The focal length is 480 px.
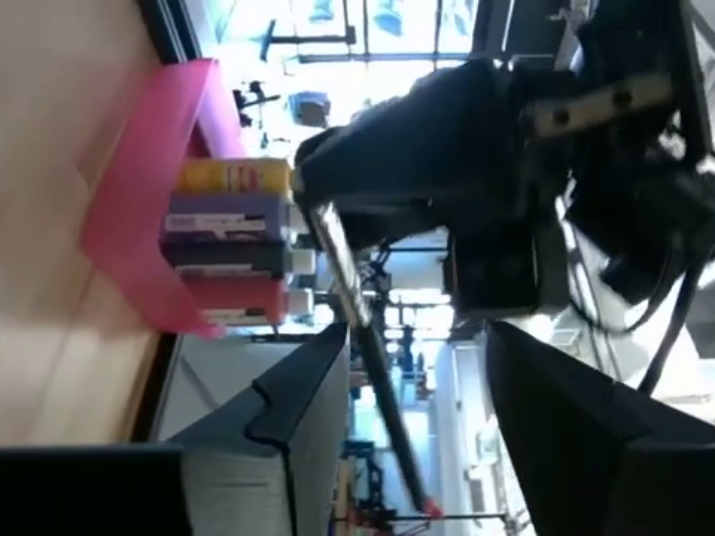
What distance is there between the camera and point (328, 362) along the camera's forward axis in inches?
3.31

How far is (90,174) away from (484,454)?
154.37 inches

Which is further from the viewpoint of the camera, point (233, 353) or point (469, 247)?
point (233, 353)

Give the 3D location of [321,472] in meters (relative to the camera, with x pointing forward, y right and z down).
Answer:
(0.077, -0.006, 0.032)

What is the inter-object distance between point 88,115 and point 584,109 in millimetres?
391

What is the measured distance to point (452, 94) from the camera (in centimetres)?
17.2

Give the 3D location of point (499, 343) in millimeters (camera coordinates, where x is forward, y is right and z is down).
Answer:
(95, 28, 15)

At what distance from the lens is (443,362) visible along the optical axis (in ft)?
13.56

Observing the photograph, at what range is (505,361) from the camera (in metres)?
0.09

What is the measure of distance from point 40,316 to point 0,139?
0.12 meters

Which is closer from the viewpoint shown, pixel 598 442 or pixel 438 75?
pixel 598 442

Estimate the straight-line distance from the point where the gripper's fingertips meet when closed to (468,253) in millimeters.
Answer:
127

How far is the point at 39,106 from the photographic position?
13.74 inches

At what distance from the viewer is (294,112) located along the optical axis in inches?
167.70

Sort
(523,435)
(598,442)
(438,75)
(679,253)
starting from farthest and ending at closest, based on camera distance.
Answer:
(679,253) > (438,75) > (523,435) > (598,442)

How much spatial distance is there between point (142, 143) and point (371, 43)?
414.7 centimetres

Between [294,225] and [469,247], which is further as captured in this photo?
[294,225]

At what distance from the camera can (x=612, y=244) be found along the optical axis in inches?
9.24

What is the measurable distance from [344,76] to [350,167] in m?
4.46

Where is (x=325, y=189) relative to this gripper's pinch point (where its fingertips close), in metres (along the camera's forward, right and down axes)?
(0.039, -0.026, -0.041)

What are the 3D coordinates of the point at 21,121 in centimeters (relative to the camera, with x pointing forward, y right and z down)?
(33.3, -22.5, -9.9)

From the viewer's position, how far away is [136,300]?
46.0cm

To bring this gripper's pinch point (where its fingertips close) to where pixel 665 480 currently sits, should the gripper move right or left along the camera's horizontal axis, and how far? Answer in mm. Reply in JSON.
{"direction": "right", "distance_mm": 16}

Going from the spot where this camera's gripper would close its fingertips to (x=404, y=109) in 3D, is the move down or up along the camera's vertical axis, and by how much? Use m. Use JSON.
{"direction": "up", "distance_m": 0.071}

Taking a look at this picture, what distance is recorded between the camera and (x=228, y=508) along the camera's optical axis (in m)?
0.04

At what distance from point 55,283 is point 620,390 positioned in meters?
0.39

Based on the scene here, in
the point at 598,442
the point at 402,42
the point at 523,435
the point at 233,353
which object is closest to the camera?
the point at 598,442
